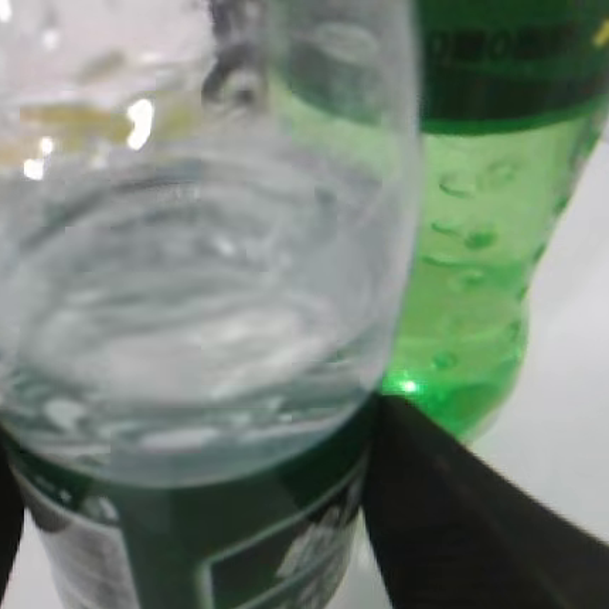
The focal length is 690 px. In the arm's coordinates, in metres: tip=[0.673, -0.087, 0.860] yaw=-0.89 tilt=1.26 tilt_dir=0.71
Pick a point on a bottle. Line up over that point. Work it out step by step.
Bottle: pixel (523, 74)
Spot straight below the gripper: (214, 564)
Error right in the picture ≈ 0.051 m
Error up in the picture ≈ 0.020 m
Picture right, in the arm's axes = (cos(yaw), sin(yaw)) = (cos(-0.89), sin(-0.89)) = (0.629, -0.777)
Picture up, in the arm's axes = (-sin(yaw), cos(yaw)) = (0.777, 0.629)
Move = error right × picture right + error up × picture up = 0.051 × (0.629, -0.777) + 0.020 × (0.777, 0.629) = (0.048, -0.027) m
Target = tip + move = (0.673, -0.087) + (0.048, -0.027) = (0.721, -0.114) m
Distance to move = √(0.048² + (-0.027)²) = 0.055 m
Already lined up (within 0.02 m)? 0.055 ≥ 0.02, so no
